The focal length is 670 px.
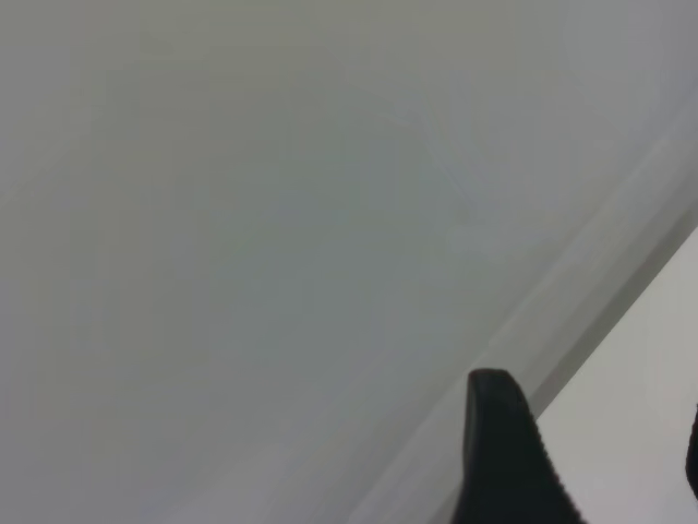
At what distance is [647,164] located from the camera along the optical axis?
0.710 m

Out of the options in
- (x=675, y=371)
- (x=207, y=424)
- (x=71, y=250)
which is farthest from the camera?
(x=675, y=371)

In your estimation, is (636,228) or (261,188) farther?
(636,228)

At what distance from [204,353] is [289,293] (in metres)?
0.073

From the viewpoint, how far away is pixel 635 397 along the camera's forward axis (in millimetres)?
622

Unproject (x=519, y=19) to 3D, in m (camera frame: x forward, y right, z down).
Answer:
(0.524, 0.127, -0.195)

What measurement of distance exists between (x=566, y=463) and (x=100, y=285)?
1.415 feet

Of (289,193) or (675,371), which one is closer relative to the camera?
(289,193)

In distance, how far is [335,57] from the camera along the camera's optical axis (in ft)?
1.426

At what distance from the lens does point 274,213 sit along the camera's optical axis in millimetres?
448

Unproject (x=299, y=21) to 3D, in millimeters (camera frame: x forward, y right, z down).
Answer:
(410, -35, -151)

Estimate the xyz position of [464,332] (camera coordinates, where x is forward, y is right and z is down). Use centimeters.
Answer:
(62.5, 10.0, 5.9)

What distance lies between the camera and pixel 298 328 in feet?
1.636

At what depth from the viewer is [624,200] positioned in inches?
27.99

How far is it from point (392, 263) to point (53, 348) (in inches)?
9.99

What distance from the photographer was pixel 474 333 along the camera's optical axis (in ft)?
2.087

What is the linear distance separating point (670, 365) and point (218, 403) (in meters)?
0.420

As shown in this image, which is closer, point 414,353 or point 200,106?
point 200,106

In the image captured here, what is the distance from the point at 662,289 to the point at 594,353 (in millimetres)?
100

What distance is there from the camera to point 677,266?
0.698m

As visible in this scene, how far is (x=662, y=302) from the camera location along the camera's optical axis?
26.66 inches

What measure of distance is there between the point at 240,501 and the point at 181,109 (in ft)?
1.013

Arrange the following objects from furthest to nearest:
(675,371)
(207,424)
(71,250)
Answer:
1. (675,371)
2. (207,424)
3. (71,250)
